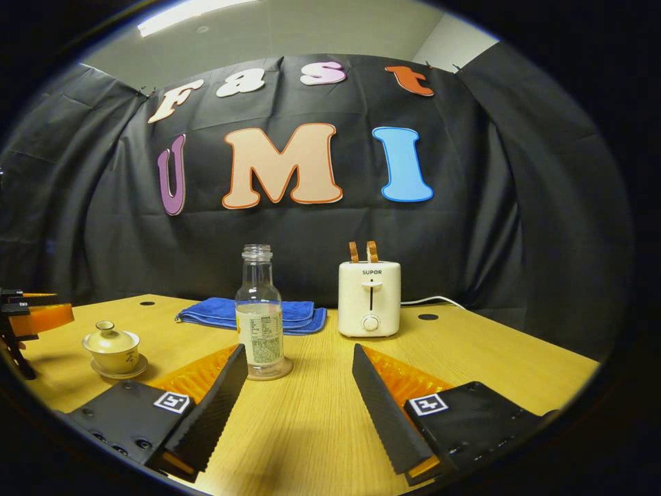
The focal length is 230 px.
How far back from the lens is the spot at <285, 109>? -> ~60.9 cm
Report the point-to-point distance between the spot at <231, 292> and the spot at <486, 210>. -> ~88.8 cm
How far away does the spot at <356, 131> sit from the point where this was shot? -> ~60.4 cm
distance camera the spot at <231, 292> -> ~64.1 cm
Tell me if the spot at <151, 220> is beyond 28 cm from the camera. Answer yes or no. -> yes
